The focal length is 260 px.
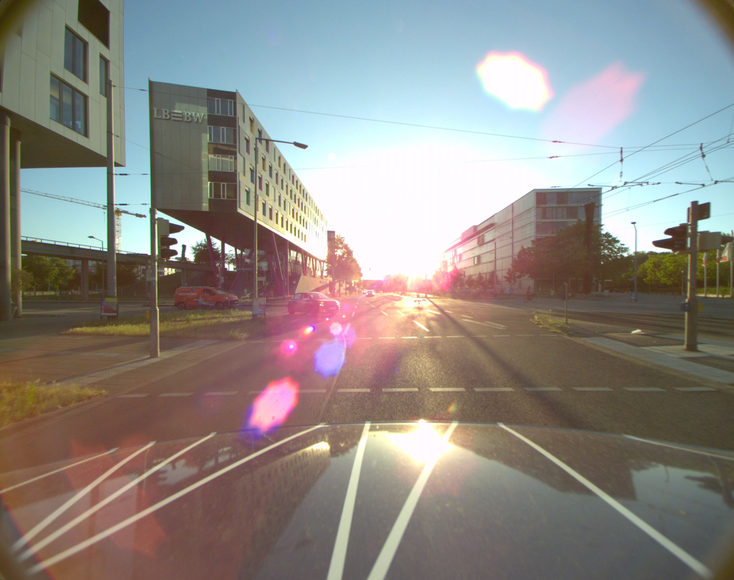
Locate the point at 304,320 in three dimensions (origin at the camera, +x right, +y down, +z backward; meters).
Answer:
(-3.50, 1.54, -14.18)

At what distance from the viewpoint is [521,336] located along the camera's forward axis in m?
8.29

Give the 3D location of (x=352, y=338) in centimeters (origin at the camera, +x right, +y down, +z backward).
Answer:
(-53, 154, -875)

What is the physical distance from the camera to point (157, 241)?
19.0 feet

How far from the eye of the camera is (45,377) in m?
4.90

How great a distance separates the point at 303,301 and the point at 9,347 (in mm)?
10421

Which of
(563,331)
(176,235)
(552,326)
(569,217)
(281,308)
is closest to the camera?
(176,235)

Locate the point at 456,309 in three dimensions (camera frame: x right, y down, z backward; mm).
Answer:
(6331, 1151, -18424)

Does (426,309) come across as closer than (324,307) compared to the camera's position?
No

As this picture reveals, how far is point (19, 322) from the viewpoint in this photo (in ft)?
43.4

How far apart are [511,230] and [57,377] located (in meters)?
87.2

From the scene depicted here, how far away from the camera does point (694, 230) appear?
18.1ft

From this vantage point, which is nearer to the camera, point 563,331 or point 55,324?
point 563,331

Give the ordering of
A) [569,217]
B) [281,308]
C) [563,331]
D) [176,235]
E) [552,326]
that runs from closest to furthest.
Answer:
[176,235] < [563,331] < [552,326] < [281,308] < [569,217]

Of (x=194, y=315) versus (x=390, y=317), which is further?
(x=194, y=315)

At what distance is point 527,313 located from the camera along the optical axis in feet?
48.8

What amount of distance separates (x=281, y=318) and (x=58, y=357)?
9048 millimetres

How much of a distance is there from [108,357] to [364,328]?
7501mm

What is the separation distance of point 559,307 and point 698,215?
15634 millimetres

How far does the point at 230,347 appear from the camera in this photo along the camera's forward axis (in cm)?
781

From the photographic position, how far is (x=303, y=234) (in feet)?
212

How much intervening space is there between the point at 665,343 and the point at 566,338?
2018 millimetres

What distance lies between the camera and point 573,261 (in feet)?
139
